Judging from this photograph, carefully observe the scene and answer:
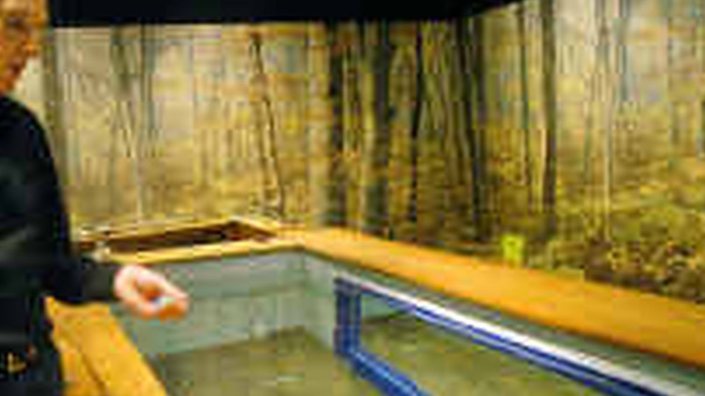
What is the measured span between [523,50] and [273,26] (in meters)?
2.03

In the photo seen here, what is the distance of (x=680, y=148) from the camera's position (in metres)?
3.56

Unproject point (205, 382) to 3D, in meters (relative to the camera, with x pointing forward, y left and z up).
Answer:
(3.17, 0.85, -1.05)

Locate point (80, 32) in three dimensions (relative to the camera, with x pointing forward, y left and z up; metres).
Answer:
(3.89, 2.08, 1.26)

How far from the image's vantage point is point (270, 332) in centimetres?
376

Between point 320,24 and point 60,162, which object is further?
point 320,24

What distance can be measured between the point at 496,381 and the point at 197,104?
115 inches

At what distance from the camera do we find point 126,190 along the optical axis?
422cm

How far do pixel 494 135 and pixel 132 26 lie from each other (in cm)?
318

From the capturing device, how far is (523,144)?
15.4ft

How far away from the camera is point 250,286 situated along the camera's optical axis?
3630mm

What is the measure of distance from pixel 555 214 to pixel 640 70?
50.1 inches

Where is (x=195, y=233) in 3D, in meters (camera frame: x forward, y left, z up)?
(4.26, 1.24, -0.28)

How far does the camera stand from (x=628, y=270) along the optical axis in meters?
4.01

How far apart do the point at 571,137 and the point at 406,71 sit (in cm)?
152

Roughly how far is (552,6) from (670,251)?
1.86m

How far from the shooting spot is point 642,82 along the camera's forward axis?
3696mm

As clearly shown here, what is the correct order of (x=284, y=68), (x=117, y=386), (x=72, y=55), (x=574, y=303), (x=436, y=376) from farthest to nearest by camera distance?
(x=284, y=68)
(x=72, y=55)
(x=436, y=376)
(x=574, y=303)
(x=117, y=386)

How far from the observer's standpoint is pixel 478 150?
519cm

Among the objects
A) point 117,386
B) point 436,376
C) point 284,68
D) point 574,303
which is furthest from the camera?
point 284,68

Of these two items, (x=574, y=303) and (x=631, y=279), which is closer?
(x=574, y=303)

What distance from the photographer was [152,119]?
4236 millimetres

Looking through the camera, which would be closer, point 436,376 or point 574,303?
point 574,303
